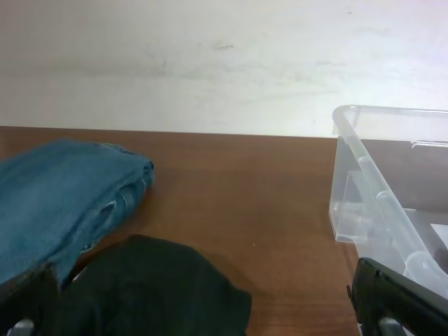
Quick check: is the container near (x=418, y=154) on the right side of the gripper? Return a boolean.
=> True
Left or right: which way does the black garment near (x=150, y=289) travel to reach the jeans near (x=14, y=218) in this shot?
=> Left
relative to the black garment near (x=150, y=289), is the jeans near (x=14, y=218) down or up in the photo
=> Up
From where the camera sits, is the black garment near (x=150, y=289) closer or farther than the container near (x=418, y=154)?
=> Closer
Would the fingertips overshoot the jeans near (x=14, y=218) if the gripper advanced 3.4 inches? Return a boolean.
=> False
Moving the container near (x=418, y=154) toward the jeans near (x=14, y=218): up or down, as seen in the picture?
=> Down
